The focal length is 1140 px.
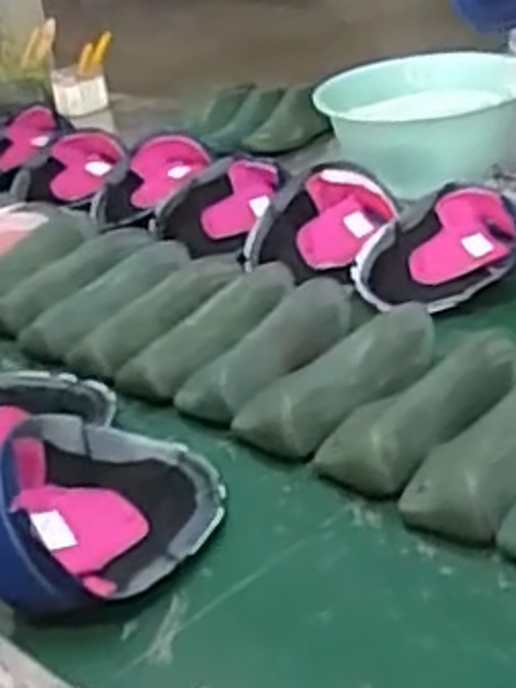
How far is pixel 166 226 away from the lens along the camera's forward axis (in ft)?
5.101

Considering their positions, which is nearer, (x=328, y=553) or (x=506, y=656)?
(x=506, y=656)

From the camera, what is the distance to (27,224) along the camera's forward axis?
153.9 centimetres

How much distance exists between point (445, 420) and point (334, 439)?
9.9cm

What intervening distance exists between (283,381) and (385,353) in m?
0.101

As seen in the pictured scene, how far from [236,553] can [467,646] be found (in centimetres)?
21.0

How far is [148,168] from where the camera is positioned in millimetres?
1743

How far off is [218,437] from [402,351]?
19.1cm

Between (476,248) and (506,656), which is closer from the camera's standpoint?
(506,656)

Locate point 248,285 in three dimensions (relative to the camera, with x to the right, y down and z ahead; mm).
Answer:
(-10, -64, 1255)

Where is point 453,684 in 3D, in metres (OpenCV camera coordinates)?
(0.130, 0.222, 0.778)

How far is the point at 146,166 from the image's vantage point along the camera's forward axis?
68.72 inches

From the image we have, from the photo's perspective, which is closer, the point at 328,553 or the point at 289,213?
the point at 328,553

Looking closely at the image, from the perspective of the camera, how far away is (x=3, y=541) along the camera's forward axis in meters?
0.876

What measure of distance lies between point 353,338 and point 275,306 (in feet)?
0.378

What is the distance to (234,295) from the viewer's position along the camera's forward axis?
124.0cm

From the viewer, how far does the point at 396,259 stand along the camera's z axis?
4.405 ft

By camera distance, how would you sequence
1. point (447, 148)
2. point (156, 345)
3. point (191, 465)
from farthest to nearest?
point (447, 148) > point (156, 345) > point (191, 465)

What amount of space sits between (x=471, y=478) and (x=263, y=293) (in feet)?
1.272

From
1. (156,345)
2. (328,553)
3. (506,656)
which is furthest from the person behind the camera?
(156,345)

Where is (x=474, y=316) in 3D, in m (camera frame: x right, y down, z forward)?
(0.238, -0.030, 1.254)

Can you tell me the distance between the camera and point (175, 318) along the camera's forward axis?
1251 millimetres

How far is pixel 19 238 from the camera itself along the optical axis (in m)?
1.503
